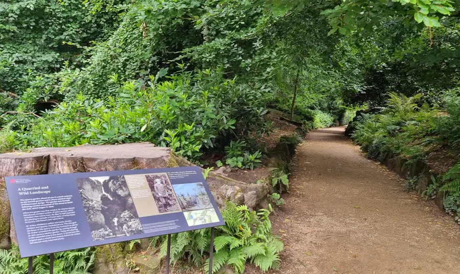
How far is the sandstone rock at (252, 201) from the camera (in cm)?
445.7
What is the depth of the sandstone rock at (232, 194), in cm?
421.1
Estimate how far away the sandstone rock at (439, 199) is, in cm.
557.8
